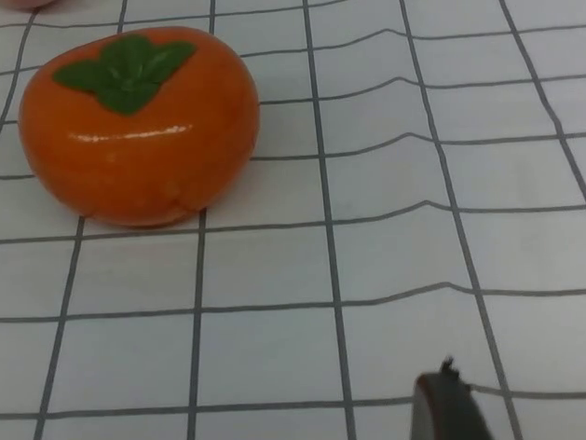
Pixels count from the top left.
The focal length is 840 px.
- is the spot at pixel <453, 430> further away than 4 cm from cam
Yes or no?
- Yes
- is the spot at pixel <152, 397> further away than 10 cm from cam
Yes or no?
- Yes
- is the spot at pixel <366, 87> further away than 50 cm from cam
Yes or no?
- No
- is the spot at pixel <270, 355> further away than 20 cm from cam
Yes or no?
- Yes
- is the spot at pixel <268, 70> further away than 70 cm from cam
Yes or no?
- No
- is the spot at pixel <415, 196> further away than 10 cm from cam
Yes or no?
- Yes
